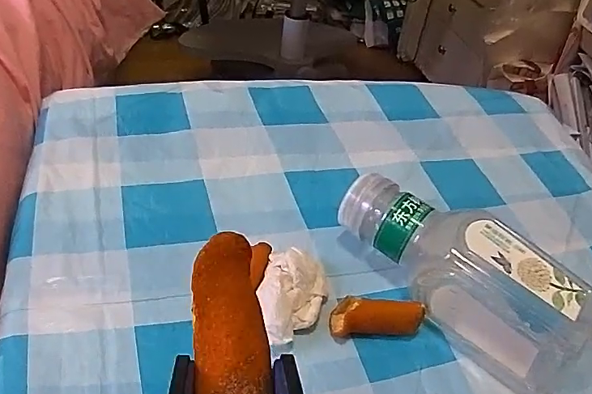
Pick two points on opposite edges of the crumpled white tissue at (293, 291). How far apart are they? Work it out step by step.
Actual span ≈ 4.5 cm
Edge pixels: (283, 251), (303, 332)
Span in pixels = sqrt((303 - 283)^2 + (332 - 251)^2) = 83 px
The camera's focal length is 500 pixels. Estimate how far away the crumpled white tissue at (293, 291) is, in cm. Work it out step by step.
Depth = focal length * actual span / span in pixels = 500 * 4.5 / 83 = 27.1 cm
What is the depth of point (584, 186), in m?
0.362
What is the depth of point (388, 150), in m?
0.372
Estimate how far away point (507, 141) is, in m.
0.396
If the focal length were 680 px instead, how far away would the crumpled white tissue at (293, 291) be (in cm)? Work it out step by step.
Depth = focal length * actual span / span in pixels = 680 * 4.5 / 83 = 36.9 cm
